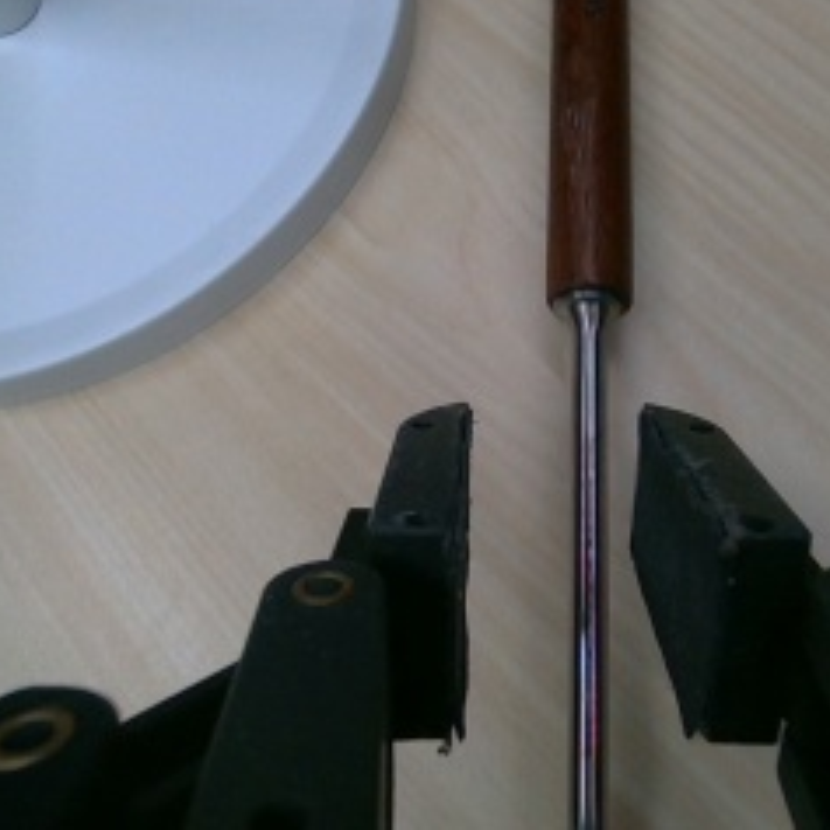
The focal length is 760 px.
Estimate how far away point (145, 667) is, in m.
0.154
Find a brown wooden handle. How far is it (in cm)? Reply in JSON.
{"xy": [590, 222], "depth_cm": 15.2}
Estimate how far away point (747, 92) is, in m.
0.179
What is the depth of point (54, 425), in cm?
17.2
